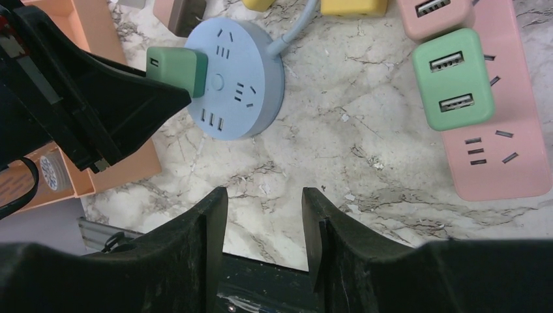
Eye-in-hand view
Making a collage where they overlap and the real depth order is kept, which of the pink power strip located at column 502, row 130 or the hub located at column 244, row 91 goes behind? the hub
Would the pink power strip located at column 502, row 130 need a longer hook than the hub located at column 244, row 91 to pull it in to the camera? no
